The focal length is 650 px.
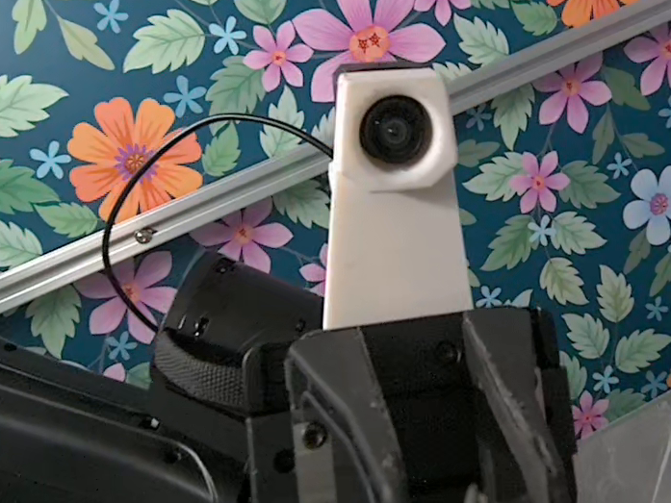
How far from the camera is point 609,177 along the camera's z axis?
700mm

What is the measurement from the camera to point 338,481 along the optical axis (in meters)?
0.163

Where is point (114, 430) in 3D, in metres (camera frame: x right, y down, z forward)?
(-0.090, 0.071, 0.303)

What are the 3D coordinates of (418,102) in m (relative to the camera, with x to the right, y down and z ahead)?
(0.028, -0.044, 0.202)

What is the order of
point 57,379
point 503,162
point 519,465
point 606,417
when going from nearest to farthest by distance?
point 519,465 < point 57,379 < point 503,162 < point 606,417

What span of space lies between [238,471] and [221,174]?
42.6 cm

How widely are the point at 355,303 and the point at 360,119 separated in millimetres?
54

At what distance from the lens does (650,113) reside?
26.88 inches

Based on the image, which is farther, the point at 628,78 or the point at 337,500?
the point at 628,78

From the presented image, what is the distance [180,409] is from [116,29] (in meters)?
0.460

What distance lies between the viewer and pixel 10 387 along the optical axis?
0.312 meters

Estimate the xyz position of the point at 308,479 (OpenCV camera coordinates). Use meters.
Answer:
(-0.005, 0.054, 0.172)

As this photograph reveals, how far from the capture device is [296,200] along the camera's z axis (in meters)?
0.691

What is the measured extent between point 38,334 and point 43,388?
42.7 cm

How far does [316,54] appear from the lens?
2.163 ft

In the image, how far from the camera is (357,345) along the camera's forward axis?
6.99 inches

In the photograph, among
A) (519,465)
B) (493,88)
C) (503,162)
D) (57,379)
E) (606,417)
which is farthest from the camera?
(606,417)

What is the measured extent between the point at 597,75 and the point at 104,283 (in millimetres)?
556

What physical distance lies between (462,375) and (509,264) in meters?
0.554

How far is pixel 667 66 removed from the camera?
0.671 meters

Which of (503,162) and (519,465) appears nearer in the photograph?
(519,465)

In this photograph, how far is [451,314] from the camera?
20.1 centimetres
